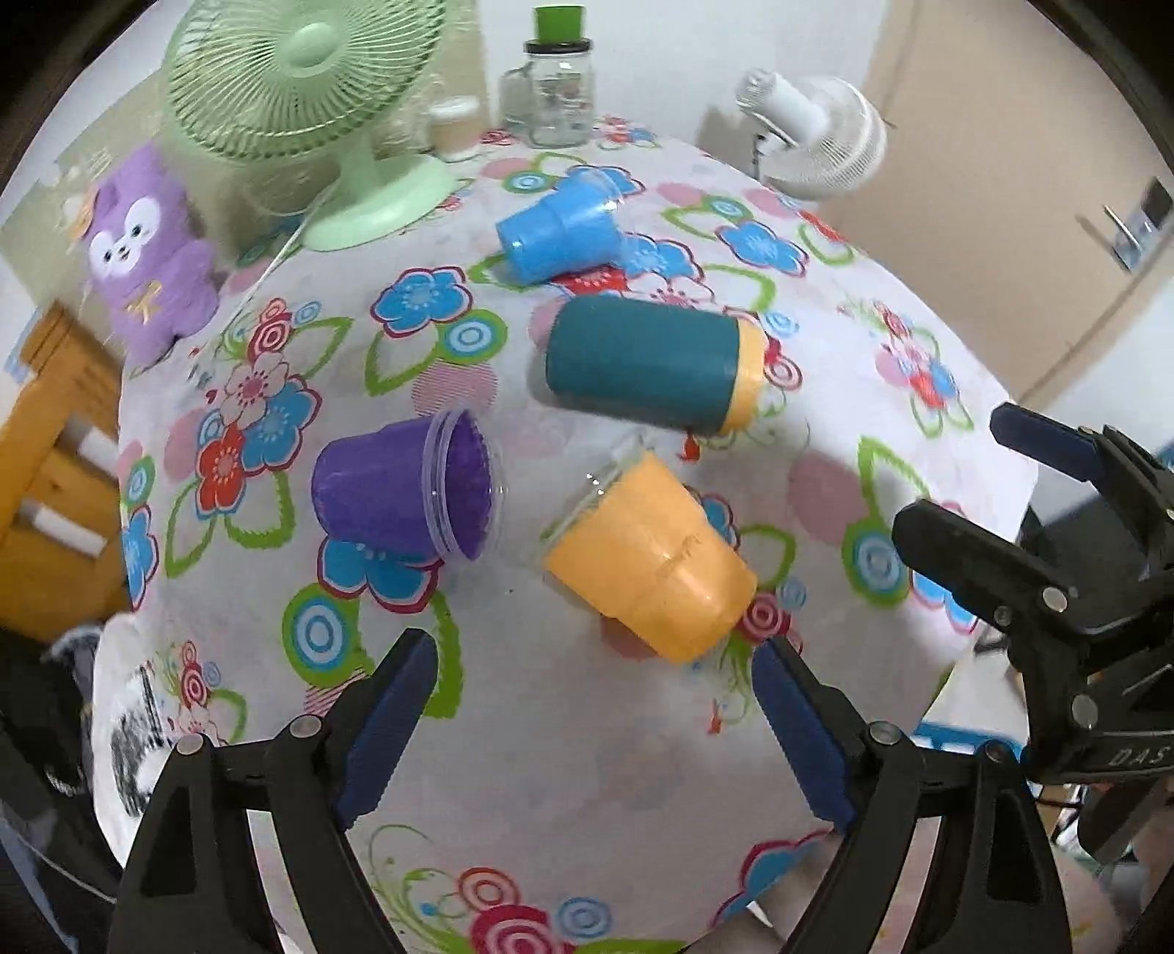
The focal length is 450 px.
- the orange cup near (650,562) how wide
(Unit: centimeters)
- Just about 5.6 cm.
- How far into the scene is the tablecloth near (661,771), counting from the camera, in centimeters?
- It's about 18.7 cm away.
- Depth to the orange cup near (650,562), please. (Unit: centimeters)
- Approximately 16.2 cm.
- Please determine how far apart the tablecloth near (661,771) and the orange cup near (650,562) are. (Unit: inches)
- ~4.3 in
